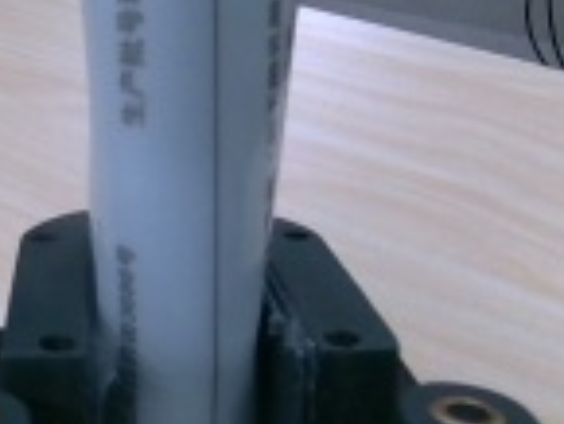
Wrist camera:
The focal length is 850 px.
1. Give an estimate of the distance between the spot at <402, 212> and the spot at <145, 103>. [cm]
about 22.9cm
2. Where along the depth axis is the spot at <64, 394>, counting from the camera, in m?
about 0.073m
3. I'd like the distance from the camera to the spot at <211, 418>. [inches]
about 3.2in
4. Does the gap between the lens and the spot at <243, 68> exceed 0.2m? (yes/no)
no
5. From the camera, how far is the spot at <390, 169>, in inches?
about 12.3in
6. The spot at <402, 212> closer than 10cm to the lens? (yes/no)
no
